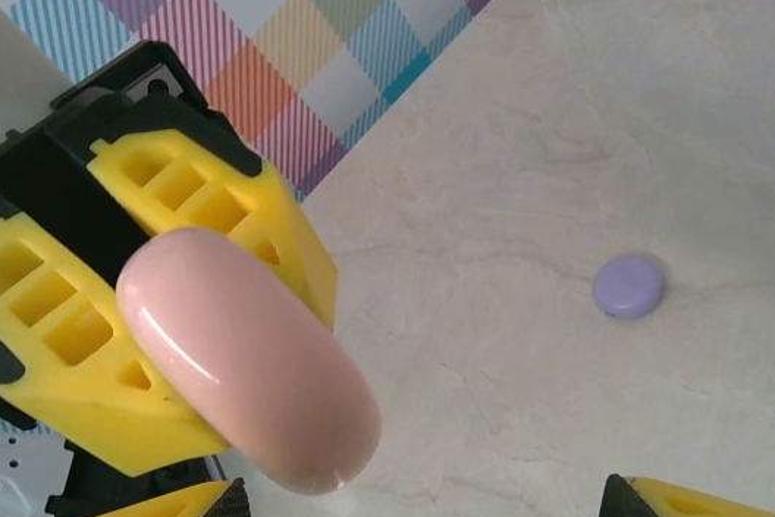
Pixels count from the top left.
If the gripper was sweeping rightward in the camera view to line up with the purple round disc and stopped now, which describes its error, stopped short or overshot?
A. stopped short
B. overshot
A.
To grab the purple round disc, should the operator jog the gripper to the left or right, as seen in the camera image?
A. left
B. right
B.
